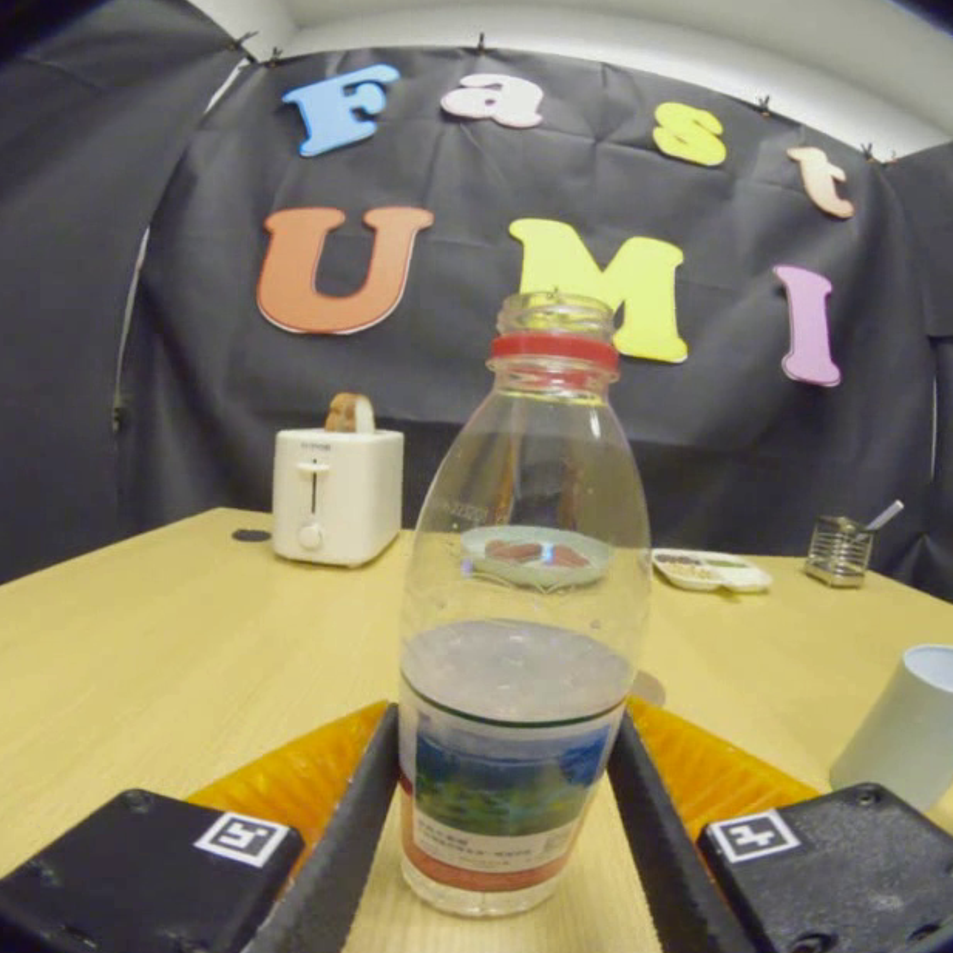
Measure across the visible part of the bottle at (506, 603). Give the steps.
Actual span ≈ 5.7 cm
Edge pixels: (405, 593), (647, 618)
Span in pixels = √((647 - 405)² + (618 - 593)²) = 243 px
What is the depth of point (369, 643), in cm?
36.4
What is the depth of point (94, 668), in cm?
24.7
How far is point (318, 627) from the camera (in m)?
0.378
